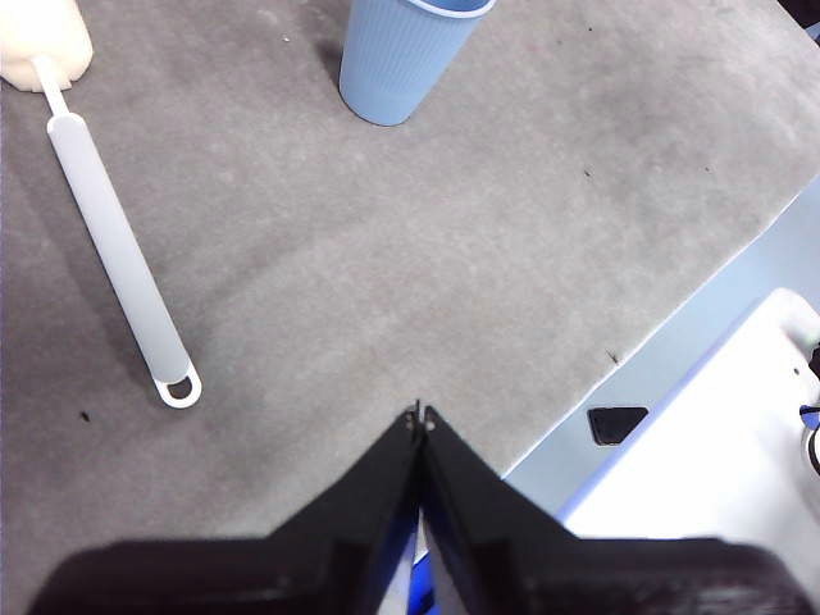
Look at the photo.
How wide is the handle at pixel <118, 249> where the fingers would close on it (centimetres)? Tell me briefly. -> roughly 1.8 cm
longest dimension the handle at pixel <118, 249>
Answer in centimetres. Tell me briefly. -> 16.5 cm.
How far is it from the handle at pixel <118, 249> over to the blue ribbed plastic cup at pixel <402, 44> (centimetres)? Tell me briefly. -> It comes to 19.5 cm.
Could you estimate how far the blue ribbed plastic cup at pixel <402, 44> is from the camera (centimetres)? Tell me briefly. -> I'd say 34.2 cm.
